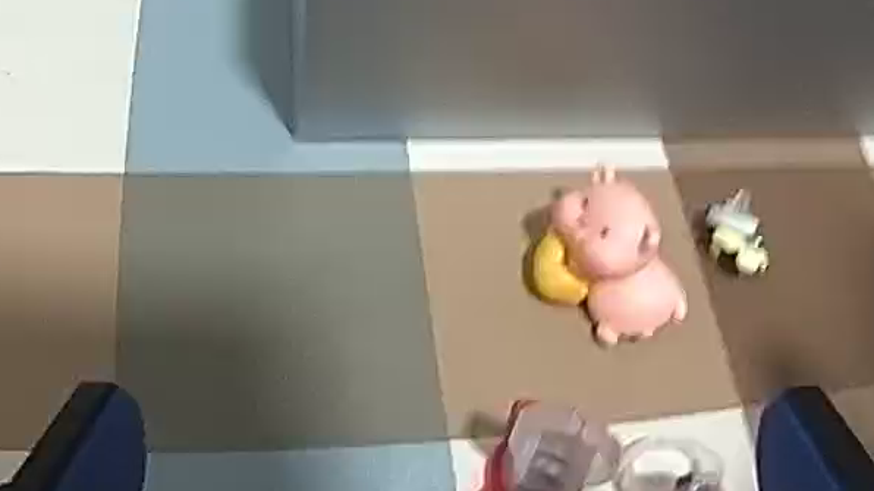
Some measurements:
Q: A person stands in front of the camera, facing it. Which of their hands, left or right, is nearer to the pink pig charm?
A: Left
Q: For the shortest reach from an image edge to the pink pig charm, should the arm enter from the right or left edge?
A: Right
